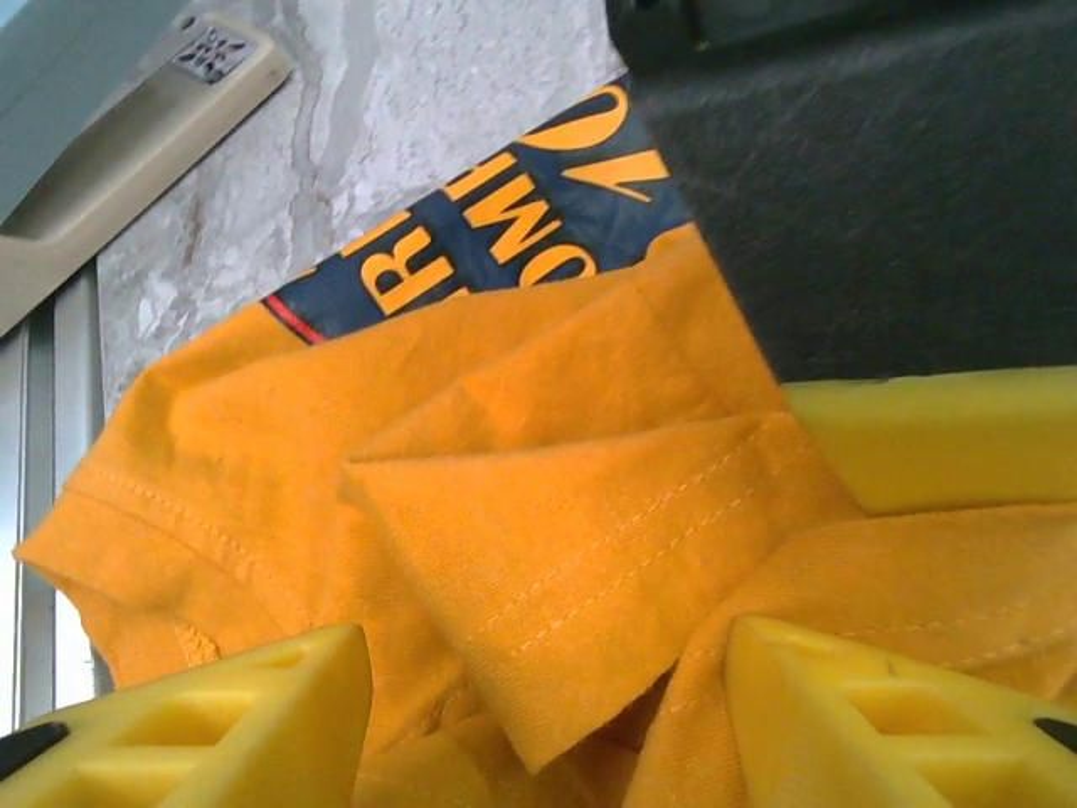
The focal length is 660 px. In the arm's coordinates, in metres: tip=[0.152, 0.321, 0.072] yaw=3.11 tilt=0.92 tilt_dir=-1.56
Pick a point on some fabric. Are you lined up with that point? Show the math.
Fabric: at (544, 487)
Spot straight below the gripper: (548, 654)
Error right in the image ≈ 0.000 m
Error up in the image ≈ 0.025 m
Image right, in the arm's axes = (cos(yaw), sin(yaw)) = (cos(3.11), sin(3.11)) = (-1.000, 0.032)
Image up, in the arm's axes = (-sin(yaw), cos(yaw)) = (-0.032, -1.000)
Move = error right × image right + error up × image up = 0.000 × (-1.000, 0.032) + 0.025 × (-0.032, -1.000) = (-0.001, -0.025) m
Target = tip + move = (0.152, 0.321) + (-0.001, -0.025) = (0.151, 0.296) m
Length of the move = √((-0.001)² + (-0.025)²) = 0.025 m
Lined up (within 0.02 m)? 0.025 ≥ 0.02, so no
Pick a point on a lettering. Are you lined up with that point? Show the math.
Lettering: at (551, 260)
Spot straight below the gripper: (548, 654)
Error right in the image ≈ 0.001 m
Error up in the image ≈ 0.109 m
Image right, in the arm's axes = (cos(yaw), sin(yaw)) = (cos(3.11), sin(3.11)) = (-1.000, 0.032)
Image up, in the arm's axes = (-sin(yaw), cos(yaw)) = (-0.032, -1.000)
Move = error right × image right + error up × image up = 0.001 × (-1.000, 0.032) + 0.109 × (-0.032, -1.000) = (-0.004, -0.109) m
Target = tip + move = (0.152, 0.321) + (-0.004, -0.109) = (0.148, 0.212) m
Length of the move = √((-0.004)² + (-0.109)²) = 0.109 m
Lined up (within 0.02 m)? 0.109 ≥ 0.02, so no
